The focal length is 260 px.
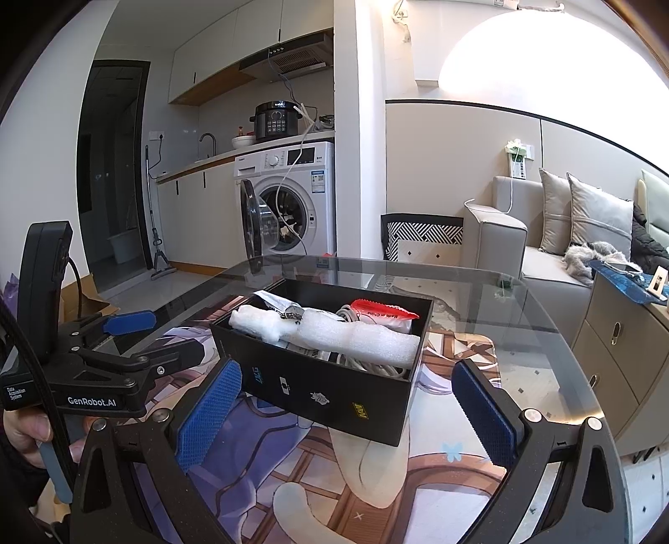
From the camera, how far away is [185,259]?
191.1cm

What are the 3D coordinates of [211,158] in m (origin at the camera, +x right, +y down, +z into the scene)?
(-0.925, -0.897, 1.407)

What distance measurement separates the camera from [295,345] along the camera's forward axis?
21.4cm

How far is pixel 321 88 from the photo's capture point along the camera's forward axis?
143.0 cm

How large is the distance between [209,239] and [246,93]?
4.432ft

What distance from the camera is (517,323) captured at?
1.131 feet

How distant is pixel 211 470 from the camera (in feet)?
0.46

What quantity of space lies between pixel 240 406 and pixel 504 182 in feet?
5.19

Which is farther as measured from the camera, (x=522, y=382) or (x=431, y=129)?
(x=431, y=129)

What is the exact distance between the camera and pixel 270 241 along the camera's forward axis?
3.670 feet

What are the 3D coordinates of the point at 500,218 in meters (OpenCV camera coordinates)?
(0.598, -0.279, 0.845)

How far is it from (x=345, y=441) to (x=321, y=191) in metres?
1.15

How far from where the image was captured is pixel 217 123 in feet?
5.99

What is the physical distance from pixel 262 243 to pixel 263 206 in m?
0.18

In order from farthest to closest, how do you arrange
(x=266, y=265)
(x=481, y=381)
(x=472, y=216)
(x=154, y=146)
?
(x=154, y=146)
(x=472, y=216)
(x=266, y=265)
(x=481, y=381)

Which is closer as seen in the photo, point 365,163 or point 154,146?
point 365,163

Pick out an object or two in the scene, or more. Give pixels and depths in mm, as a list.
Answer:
- white foam roll (330, 335): 200 mm
- black open box (330, 389): 170 mm
- red-topped plastic bag (381, 314): 231 mm

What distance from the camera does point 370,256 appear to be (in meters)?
1.43
